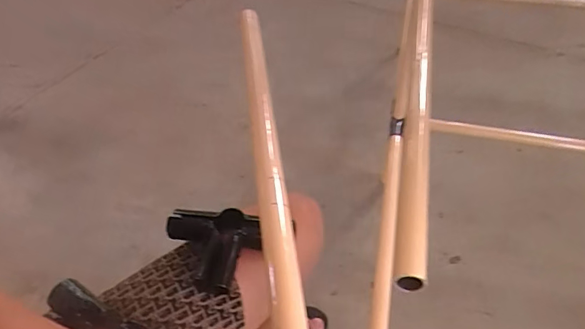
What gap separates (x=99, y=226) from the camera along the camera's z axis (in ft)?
3.864

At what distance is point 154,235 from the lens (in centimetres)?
115.1

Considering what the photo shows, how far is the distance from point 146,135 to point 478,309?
1140mm

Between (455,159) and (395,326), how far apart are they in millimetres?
520

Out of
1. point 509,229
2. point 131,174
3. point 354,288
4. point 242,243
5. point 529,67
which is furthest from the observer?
point 131,174

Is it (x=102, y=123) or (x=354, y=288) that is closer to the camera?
(x=354, y=288)

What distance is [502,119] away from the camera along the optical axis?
142.8 cm

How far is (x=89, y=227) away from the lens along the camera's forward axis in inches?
45.64

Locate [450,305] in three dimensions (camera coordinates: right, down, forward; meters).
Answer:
(0.325, 0.289, 0.934)

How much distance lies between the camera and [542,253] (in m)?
1.041

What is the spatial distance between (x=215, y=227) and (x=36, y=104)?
1.369 m

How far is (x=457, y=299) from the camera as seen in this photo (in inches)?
37.40

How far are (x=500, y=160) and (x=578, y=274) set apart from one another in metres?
0.349

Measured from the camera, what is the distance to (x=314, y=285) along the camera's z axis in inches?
39.54

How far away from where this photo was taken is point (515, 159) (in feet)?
4.068

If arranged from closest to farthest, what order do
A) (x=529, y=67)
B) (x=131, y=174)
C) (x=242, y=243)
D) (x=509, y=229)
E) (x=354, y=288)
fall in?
(x=242, y=243), (x=354, y=288), (x=509, y=229), (x=529, y=67), (x=131, y=174)

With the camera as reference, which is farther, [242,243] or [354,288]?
[354,288]

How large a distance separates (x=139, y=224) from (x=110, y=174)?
1.220 feet

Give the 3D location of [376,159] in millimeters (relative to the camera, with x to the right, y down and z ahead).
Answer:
(221, -14, 1196)

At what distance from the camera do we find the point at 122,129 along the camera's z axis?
1.556 meters

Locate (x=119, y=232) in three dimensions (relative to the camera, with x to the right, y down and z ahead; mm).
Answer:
(-446, 176, 1170)

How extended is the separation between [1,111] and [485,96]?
1549mm

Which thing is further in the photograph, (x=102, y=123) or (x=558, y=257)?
(x=102, y=123)
